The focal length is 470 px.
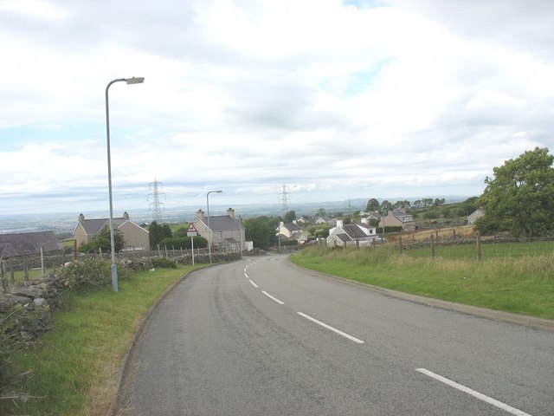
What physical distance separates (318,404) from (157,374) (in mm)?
2888

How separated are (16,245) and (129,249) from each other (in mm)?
21993

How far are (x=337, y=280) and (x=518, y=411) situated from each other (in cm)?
1565

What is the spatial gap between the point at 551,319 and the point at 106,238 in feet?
182

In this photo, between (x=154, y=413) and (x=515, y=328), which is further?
(x=515, y=328)

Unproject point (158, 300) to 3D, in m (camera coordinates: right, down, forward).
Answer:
(-4.20, 3.28, 16.70)

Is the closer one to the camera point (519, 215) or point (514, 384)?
point (514, 384)

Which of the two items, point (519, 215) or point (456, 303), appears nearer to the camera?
point (456, 303)

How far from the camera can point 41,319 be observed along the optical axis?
29.6ft

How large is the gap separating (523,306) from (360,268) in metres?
12.6

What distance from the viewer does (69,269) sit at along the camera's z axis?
15445 millimetres

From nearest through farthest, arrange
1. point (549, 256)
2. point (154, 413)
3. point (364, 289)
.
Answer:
point (154, 413), point (549, 256), point (364, 289)

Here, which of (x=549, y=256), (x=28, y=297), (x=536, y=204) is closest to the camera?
(x=28, y=297)

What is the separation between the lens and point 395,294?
1455 centimetres

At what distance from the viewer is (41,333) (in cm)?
873

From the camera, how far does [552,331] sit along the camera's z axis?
27.9ft

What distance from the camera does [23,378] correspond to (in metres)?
5.75

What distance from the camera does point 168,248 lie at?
234ft

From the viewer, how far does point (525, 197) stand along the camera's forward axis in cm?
4550

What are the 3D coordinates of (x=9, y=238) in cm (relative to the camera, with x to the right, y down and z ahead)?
(-3342, 385, 5881)

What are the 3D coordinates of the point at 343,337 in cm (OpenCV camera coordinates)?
(123, 241, 874)

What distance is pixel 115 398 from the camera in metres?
5.91

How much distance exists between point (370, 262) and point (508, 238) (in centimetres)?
1742
